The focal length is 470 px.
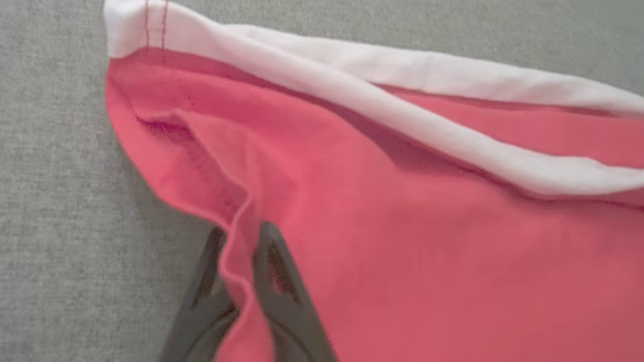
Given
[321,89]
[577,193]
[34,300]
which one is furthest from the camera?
[577,193]

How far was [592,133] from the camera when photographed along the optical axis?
0.205 meters

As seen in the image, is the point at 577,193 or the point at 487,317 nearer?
the point at 487,317

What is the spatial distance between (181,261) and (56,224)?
0.121 ft

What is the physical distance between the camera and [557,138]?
19.7 cm

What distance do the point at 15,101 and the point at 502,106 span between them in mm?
183

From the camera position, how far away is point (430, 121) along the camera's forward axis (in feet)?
0.544

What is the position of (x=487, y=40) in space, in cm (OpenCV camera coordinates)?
(8.0, -6.9, 24.3)

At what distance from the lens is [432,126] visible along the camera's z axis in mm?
166

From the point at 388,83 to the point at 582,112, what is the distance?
3.66 inches

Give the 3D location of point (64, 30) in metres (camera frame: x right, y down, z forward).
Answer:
(-0.089, -0.053, 0.150)

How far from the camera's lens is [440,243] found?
150mm

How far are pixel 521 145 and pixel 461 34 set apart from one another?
0.074m

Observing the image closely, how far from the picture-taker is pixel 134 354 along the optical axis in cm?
11.4

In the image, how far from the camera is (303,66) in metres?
0.150

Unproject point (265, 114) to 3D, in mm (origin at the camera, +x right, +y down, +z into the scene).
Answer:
(-17, -20, 140)

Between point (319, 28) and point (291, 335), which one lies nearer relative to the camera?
point (291, 335)

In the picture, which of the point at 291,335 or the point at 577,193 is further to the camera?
the point at 577,193

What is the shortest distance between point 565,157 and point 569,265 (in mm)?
42

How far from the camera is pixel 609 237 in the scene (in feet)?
0.605

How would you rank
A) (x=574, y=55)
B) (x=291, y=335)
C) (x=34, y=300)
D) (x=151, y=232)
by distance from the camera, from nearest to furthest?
(x=291, y=335) < (x=34, y=300) < (x=151, y=232) < (x=574, y=55)

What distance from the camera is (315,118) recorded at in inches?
5.60

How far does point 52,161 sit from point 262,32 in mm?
86
